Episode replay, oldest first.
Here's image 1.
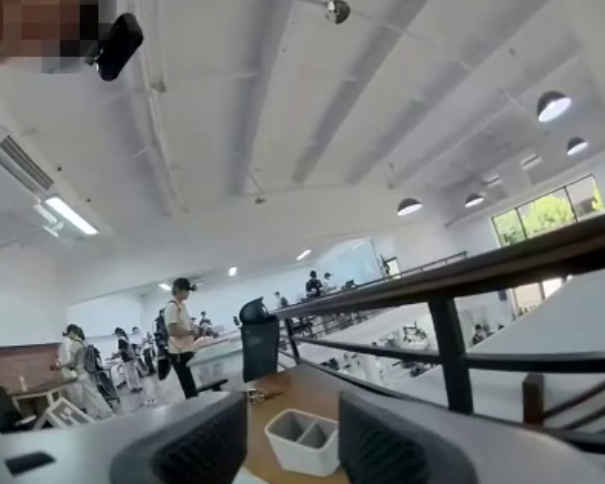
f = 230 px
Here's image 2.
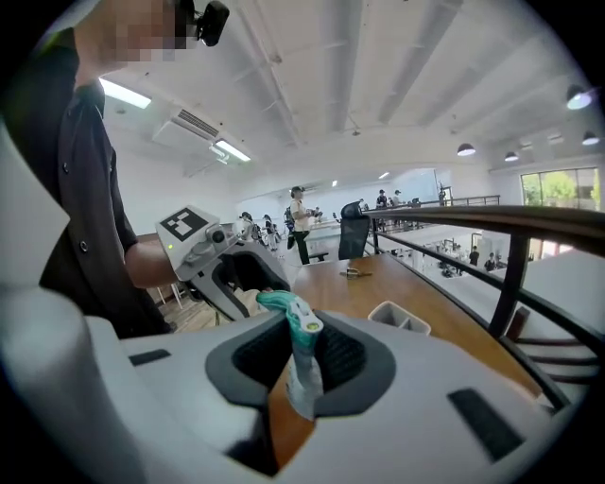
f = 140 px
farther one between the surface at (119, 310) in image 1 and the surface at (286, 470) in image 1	The surface at (119, 310) in image 1
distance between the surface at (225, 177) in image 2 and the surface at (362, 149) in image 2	4.6 m
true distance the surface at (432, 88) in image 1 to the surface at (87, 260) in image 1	7.0 m
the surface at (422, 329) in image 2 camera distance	0.2 m
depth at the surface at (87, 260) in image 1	3.6 m
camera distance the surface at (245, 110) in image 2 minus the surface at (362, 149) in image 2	-1.6 m
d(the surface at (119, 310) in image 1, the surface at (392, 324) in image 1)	6.3 m
